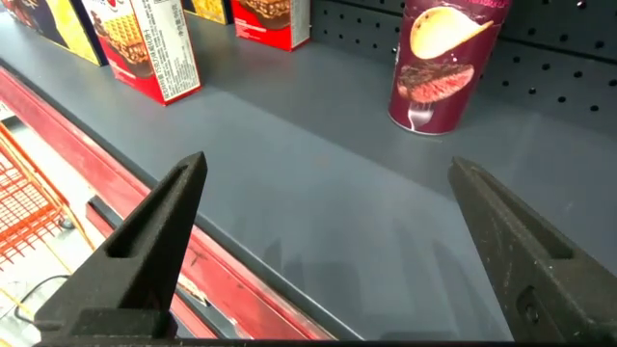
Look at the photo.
[request] Quick one: depth of point (x=573, y=274), in mm? Roughly is fine. Use a full sentence.
[reply] The camera sees point (x=573, y=274) at a depth of 72 millimetres.
[request] Quick one: depth of point (x=338, y=255), in mm? Roughly is fine. Use a full sentence.
[reply] The camera sees point (x=338, y=255) at a depth of 207 millimetres.
[request] Quick one: depth of point (x=160, y=249), in mm? Roughly is fine. Use a full sentence.
[reply] The camera sees point (x=160, y=249) at a depth of 84 millimetres.
[request] Quick one: depth of point (x=142, y=214), in mm? Roughly is fine. Use a full sentence.
[reply] The camera sees point (x=142, y=214) at a depth of 89 millimetres.
